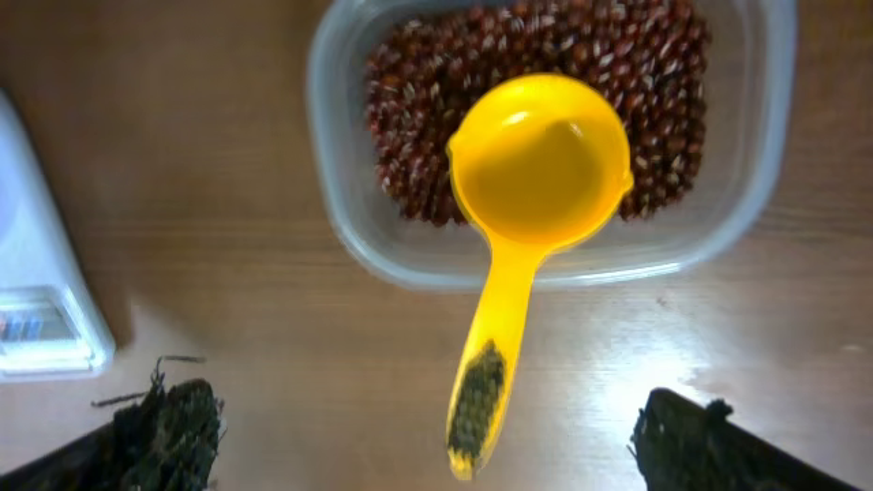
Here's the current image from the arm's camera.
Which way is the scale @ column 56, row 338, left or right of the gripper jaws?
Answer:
Left.
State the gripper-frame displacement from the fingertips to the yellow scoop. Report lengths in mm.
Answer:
40 millimeters right; 35 millimeters up; 101 millimeters forward.
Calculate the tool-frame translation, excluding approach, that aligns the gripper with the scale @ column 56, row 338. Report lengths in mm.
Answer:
242 millimeters left; 100 millimeters down.
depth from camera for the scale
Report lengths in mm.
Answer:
280 millimeters.
